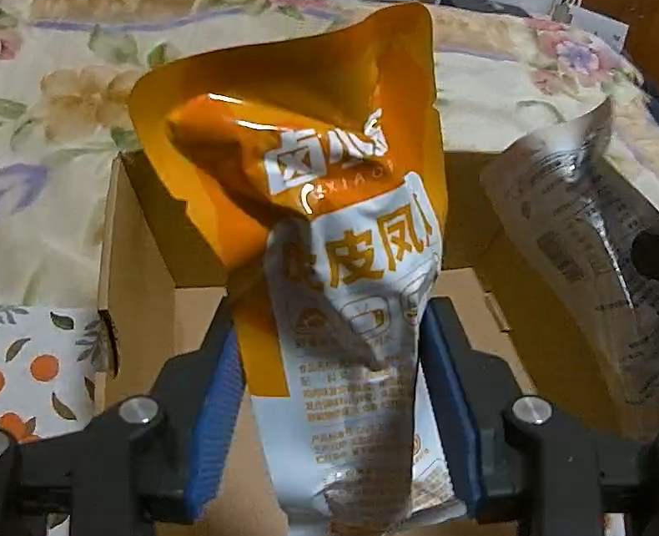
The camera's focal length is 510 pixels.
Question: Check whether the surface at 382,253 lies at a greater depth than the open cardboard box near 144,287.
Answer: No

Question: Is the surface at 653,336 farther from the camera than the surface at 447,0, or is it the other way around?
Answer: surface at 447,0

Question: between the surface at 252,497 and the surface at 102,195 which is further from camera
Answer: surface at 102,195

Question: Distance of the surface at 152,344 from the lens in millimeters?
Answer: 278

